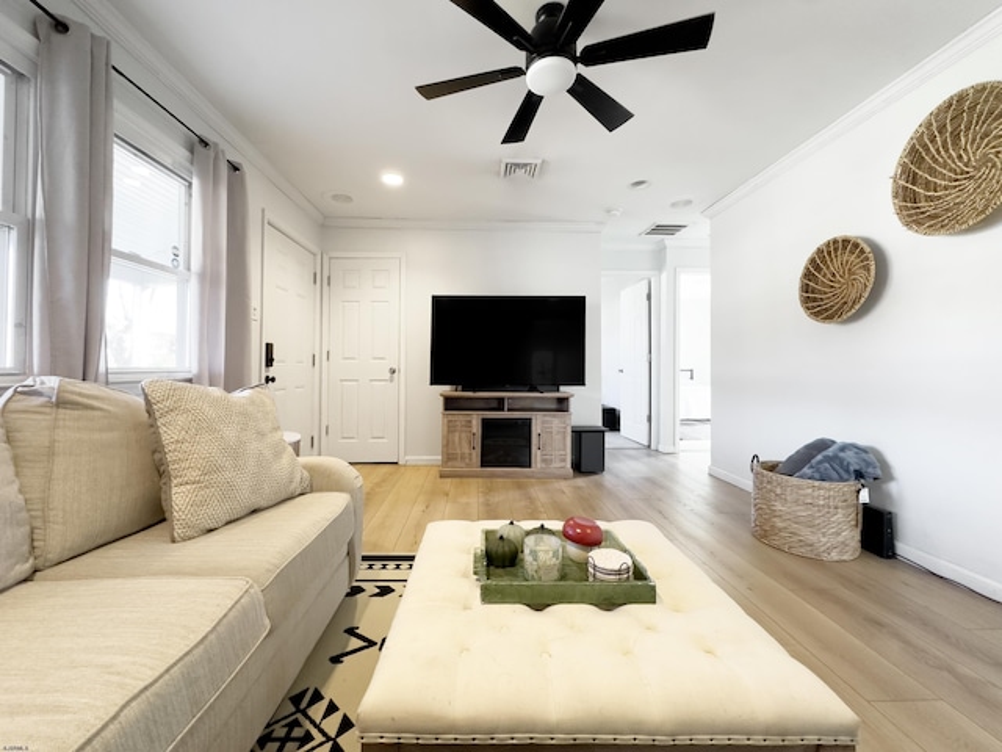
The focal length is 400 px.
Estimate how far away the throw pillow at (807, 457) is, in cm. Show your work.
Endpoints: (780, 474), (827, 438)
True size ≈ 33.5 cm
Size in the image = √((827 - 780)² + (474 - 438)²) = 59 px
Distance from the camera = focal length · true size / size in the image = 400 · 33.5 / 59 = 227.1 cm
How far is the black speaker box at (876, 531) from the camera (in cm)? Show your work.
Endpoints: (878, 507), (878, 557)
True size ≈ 25.4 cm
Size in the image = 557 - 507 = 50 px
Distance from the camera = focal length · true size / size in the image = 400 · 25.4 / 50 = 203.2 cm
